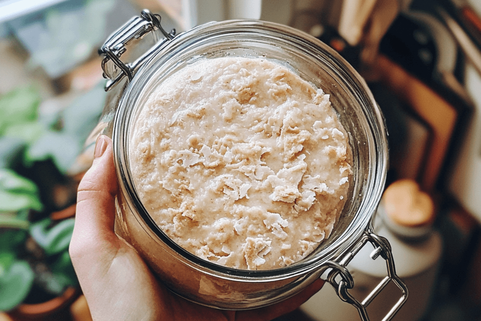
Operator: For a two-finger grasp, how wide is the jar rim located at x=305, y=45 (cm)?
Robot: Somewhere near 11.3 cm.
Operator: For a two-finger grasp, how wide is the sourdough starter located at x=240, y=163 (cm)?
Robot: Somewhere near 9.4 cm.
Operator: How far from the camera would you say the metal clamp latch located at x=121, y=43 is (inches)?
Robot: Approximately 11.4 in.
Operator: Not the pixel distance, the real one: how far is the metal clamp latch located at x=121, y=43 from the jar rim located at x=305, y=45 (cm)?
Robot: It's about 8.4 cm.
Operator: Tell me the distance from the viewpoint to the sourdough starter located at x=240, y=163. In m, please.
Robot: It's roughly 0.279 m from the lens.
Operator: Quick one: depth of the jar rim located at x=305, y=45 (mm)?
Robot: The jar rim located at x=305, y=45 sits about 305 mm away.
